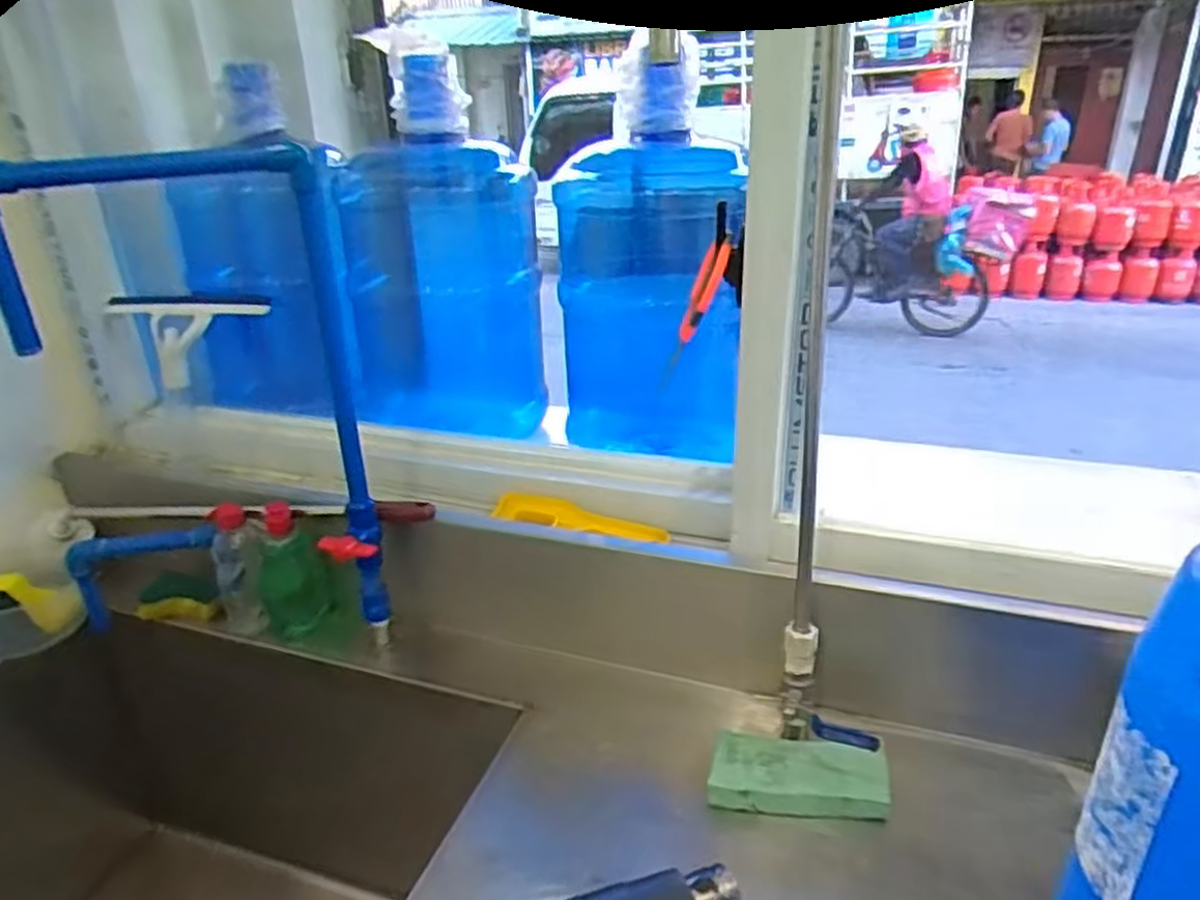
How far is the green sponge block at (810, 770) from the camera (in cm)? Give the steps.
Opposite edges: (710, 769), (890, 786)
Real size ≈ 15.8 cm
Size in pixels = √((890 - 710)² + (786 - 769)²) = 181 px
Focal length ≈ 800 px
Depth = focal length · real size / size in pixels = 800 · 15.8 / 181 = 69.8 cm
